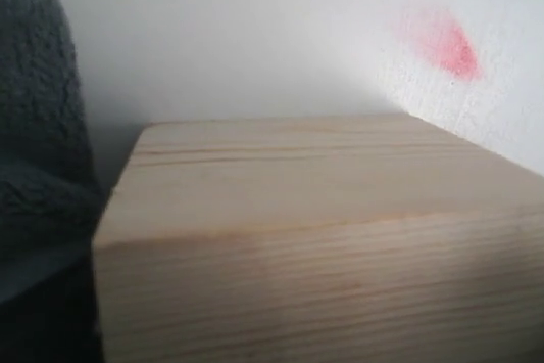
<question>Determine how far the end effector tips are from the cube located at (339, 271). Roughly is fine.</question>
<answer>5 cm, roughly.</answer>
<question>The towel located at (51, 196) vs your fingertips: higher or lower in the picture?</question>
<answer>The towel located at (51, 196) is higher in the picture.</answer>
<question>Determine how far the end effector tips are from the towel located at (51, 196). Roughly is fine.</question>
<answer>8 cm, roughly.</answer>
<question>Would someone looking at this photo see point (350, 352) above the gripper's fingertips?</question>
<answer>No.</answer>
